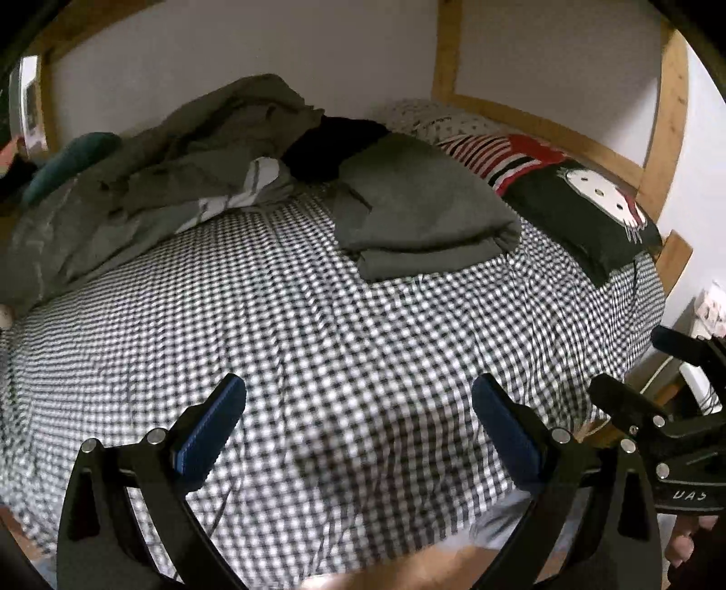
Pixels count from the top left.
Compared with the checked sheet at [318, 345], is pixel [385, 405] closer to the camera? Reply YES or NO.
YES

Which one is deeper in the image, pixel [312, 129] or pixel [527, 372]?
Pixel [312, 129]

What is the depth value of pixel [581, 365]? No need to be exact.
About 27 cm

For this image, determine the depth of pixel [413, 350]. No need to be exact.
About 28 cm

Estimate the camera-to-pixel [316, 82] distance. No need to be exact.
About 84 cm

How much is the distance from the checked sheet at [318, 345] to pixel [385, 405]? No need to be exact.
About 9 cm

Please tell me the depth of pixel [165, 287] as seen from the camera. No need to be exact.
About 35 cm

